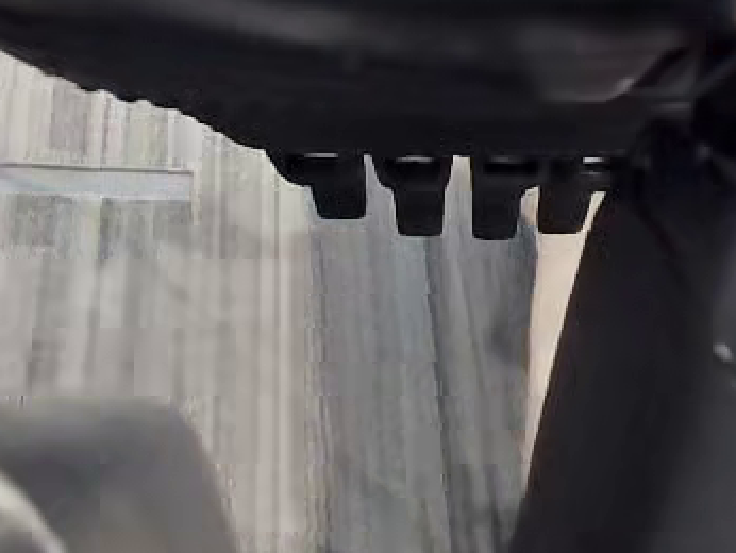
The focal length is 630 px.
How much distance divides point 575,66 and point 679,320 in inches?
0.98

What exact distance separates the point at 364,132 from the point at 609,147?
0.093 ft

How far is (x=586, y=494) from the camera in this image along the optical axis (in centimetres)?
6.3

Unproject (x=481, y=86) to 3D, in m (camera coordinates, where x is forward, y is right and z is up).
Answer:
(0.060, 0.011, 0.018)

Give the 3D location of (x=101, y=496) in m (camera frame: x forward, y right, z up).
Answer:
(0.117, -0.044, -0.037)

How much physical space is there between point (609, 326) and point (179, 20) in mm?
51

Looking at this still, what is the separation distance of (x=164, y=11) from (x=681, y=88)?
0.157ft

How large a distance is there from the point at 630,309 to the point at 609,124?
1.9 centimetres

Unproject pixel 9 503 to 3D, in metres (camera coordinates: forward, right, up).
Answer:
(0.098, -0.049, -0.031)

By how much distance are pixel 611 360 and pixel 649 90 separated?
0.03 meters

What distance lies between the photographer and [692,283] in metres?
0.05

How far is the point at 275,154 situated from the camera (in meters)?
0.10

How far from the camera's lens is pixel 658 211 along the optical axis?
0.184ft

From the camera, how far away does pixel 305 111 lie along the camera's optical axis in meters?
0.07

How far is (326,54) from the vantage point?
5.9cm

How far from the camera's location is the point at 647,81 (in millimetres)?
56

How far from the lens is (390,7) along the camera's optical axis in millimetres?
54

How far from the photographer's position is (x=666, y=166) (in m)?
0.06
